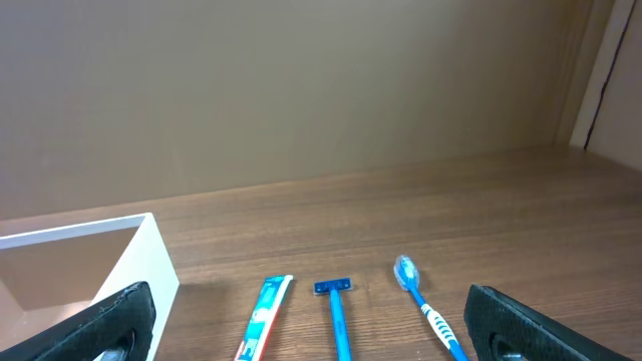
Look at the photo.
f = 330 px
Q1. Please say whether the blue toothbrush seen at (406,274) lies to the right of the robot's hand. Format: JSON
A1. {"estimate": true}

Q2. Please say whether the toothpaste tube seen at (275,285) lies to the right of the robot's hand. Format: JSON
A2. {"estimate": false}

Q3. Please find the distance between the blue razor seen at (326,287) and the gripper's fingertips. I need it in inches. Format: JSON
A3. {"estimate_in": 10.6}

